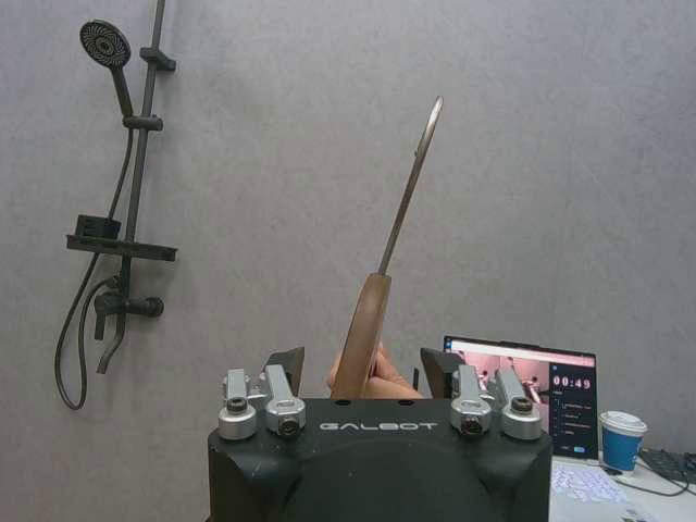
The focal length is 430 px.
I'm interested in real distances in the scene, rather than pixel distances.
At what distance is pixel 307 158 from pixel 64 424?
108.6 cm

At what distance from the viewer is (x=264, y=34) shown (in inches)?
48.71

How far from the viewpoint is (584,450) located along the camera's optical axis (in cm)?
91.4

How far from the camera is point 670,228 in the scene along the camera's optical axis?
1091 millimetres

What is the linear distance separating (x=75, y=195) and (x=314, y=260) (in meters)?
0.774

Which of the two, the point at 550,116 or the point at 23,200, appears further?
the point at 23,200

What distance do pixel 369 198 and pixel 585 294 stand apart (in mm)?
624

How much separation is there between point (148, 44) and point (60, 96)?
0.324 meters

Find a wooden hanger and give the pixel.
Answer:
(364, 325)

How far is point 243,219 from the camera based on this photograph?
123.2 centimetres

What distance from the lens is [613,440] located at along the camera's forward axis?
934 mm

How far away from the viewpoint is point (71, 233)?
1295 millimetres

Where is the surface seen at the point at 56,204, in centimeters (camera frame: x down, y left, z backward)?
(-18.2, 88.9, -130.6)

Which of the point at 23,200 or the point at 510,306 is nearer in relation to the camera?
the point at 510,306

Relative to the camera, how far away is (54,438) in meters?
1.287

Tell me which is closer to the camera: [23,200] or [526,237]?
[526,237]

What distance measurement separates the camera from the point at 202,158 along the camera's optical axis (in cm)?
125.2

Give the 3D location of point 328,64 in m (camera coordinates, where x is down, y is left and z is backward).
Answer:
(-0.567, 0.044, -1.212)
